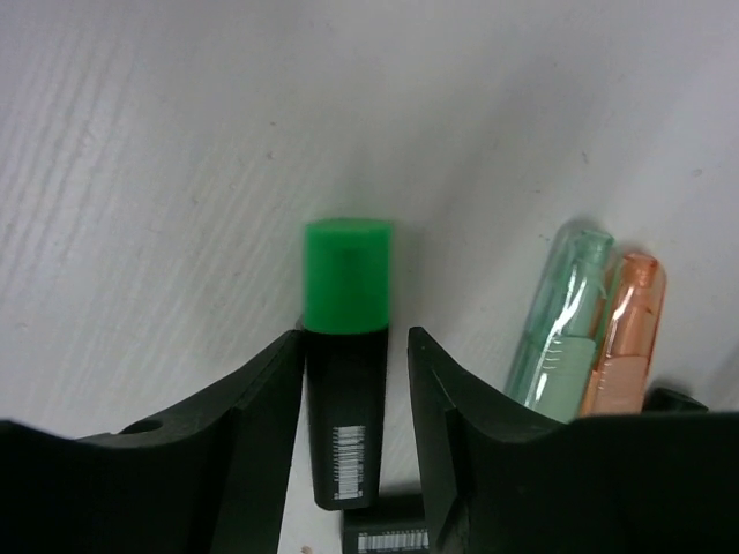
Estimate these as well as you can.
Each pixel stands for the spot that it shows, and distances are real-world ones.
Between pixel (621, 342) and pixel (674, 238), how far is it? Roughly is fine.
Estimated: 4 cm.
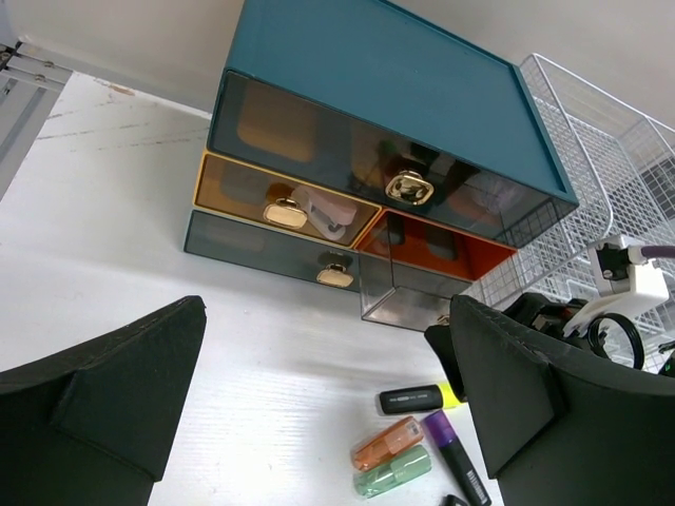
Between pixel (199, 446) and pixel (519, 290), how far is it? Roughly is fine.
Estimated: 34 cm.
